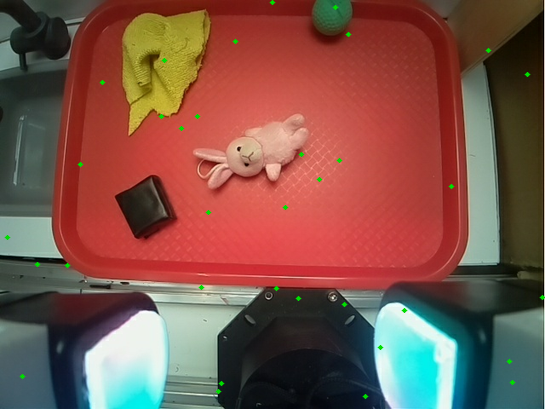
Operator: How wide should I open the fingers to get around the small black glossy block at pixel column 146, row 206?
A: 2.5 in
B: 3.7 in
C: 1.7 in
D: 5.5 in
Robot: C: 1.7 in
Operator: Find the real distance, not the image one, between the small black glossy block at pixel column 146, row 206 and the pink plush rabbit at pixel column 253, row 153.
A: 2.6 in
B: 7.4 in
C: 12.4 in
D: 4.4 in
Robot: D: 4.4 in
